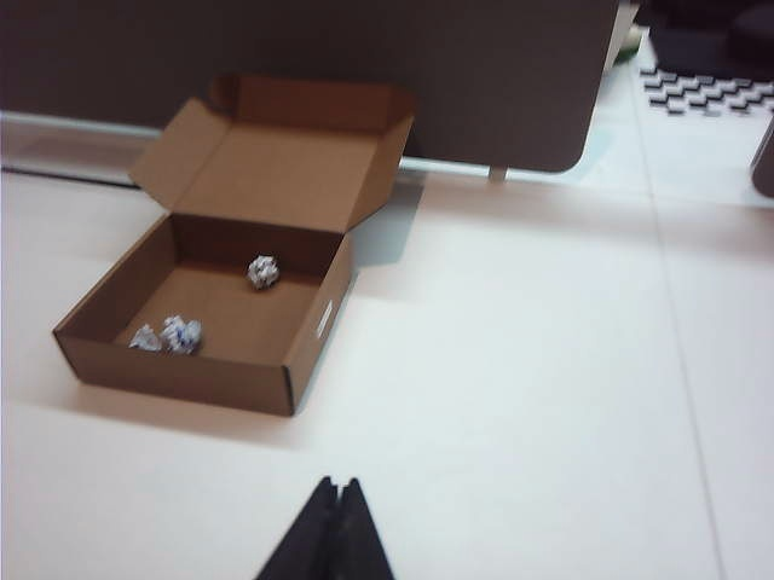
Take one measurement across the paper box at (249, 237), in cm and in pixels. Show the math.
True span ≈ 23.6 cm
Opposite edges: (152, 196), (349, 281)
Span in pixels = √((349 - 152)² + (281 - 196)²) = 215 px
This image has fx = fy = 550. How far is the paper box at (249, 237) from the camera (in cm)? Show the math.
Distance = focal length · true span / span in pixels = 550 · 23.6 / 215 = 60.4 cm
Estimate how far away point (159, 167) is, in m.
0.619
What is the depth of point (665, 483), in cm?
42.2
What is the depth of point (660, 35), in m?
1.188
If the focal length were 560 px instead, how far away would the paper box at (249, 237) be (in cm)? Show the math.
Distance = focal length · true span / span in pixels = 560 · 23.6 / 215 = 61.5 cm
